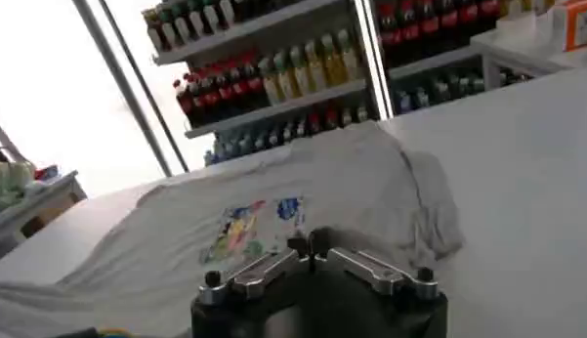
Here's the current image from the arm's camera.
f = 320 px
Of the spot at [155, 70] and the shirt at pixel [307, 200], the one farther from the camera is the spot at [155, 70].
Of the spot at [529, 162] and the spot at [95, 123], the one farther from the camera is the spot at [95, 123].
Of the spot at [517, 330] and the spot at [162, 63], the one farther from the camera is the spot at [162, 63].
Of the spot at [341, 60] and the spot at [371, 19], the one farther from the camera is the spot at [341, 60].
